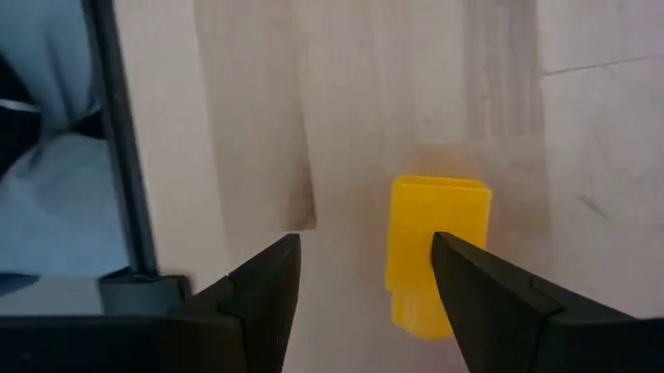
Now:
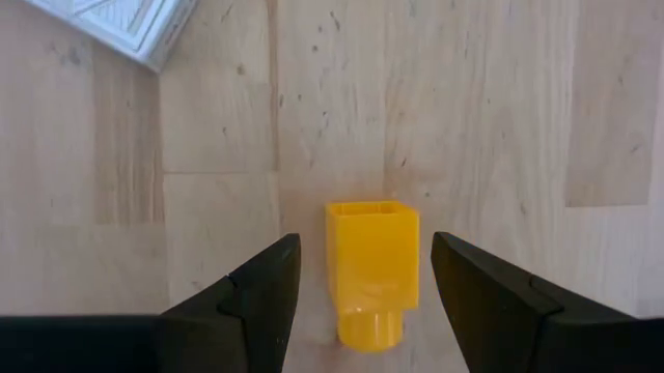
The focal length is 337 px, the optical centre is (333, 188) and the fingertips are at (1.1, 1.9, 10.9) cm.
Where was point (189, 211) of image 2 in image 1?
[576, 115]
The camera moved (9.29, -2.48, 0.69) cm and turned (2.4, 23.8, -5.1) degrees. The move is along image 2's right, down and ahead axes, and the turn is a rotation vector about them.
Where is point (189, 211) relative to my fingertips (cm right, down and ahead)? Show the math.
In image 1: (576, 115)
Lens distortion: small
Without the rotation = (576, 115) rotated by (-2.4, -23.8, 5.1) degrees = (408, 153)
Disparity in x = 408 - 189 = 219 px
Pixels from centre = 408 - 333 = 75 px
Depth = (focal length * move right - pixels from centre * move ahead) / disparity = (337 * 9.29 - 75 * 0.69) / 219 = (3130.73 - 51.75) / 219 = 3078.98 / 219 = 14.1 cm
Right of the camera = (x - centre x) * depth / focal length = (189 - 333) * 14.1 / 337 = -6.0 cm
Down from the camera = (y - centre y) * depth / focal length = (211 - 188) * 14.1 / 337 = 1.0 cm
From the fingertips = (right, down, depth) - fingertips = (-6.0, 1.0, 14.1) - (1.1, 1.9, 10.9) = (-7.1, -0.9, 3.2) cm
Between the fingers? no
